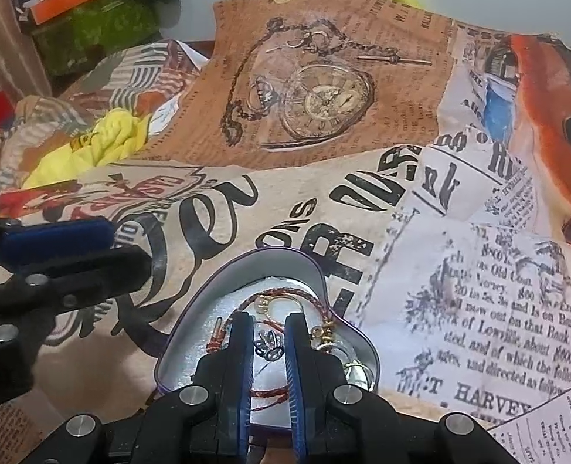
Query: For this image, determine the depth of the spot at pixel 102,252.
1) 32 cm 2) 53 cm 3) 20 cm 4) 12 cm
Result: 4
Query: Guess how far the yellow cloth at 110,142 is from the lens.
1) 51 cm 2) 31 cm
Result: 1
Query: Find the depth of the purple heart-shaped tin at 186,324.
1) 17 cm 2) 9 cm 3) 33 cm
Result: 1
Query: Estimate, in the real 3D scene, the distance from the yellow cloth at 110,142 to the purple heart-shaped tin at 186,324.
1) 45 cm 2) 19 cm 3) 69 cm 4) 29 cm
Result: 1
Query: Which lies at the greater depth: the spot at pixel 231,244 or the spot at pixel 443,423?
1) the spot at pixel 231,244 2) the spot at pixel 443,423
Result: 1
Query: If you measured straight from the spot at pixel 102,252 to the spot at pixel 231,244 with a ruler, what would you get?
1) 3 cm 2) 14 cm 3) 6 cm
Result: 2
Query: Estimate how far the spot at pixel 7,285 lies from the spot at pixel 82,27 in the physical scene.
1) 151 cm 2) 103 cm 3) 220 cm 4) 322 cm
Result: 1
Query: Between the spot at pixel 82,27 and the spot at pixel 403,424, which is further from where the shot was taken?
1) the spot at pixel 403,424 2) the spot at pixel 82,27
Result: 2
